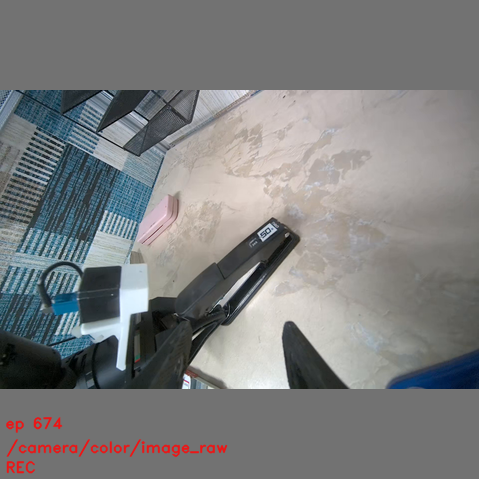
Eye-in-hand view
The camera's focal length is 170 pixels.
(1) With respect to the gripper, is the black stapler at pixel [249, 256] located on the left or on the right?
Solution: right
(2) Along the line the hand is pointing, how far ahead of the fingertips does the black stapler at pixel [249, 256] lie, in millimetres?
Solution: 88 mm
